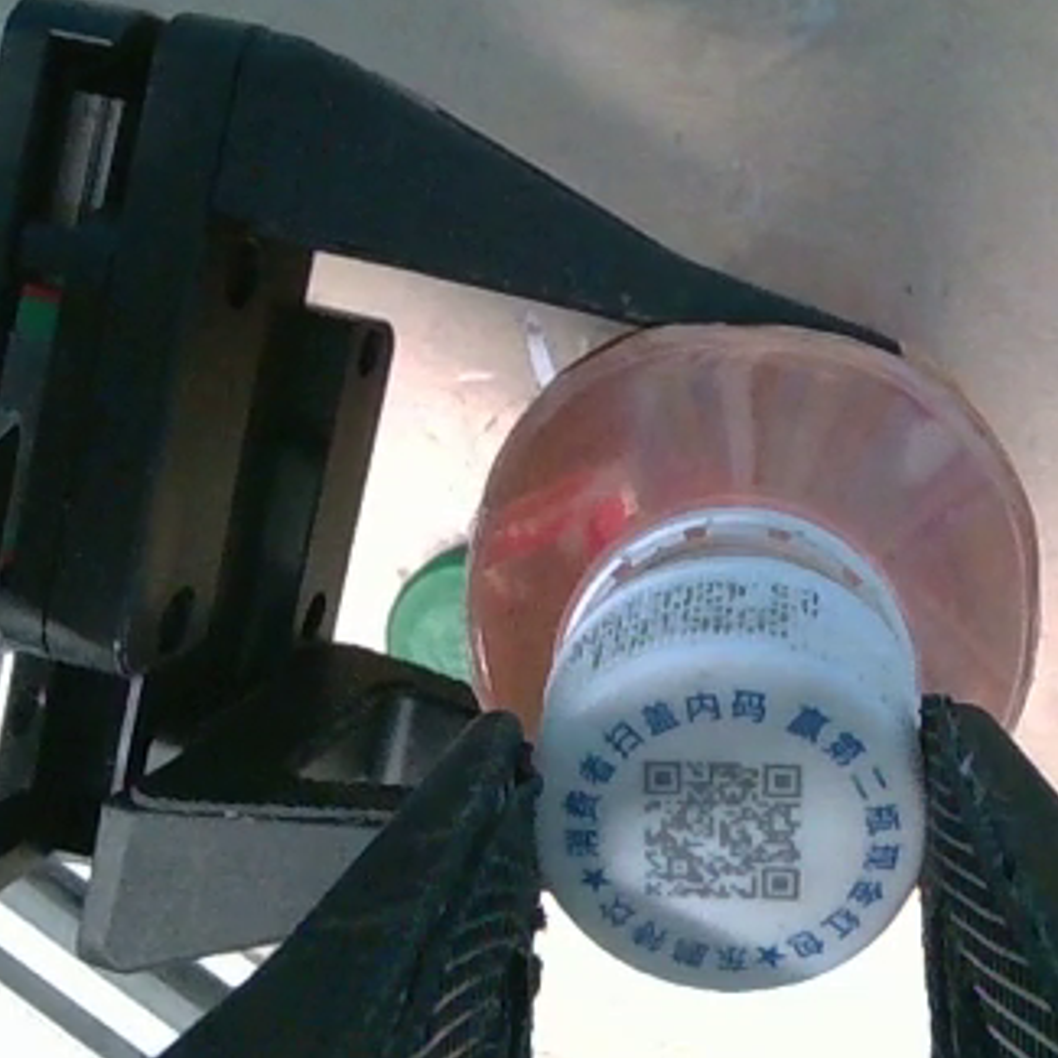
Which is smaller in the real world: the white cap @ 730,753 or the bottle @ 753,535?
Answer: the white cap
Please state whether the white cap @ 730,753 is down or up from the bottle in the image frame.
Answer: down
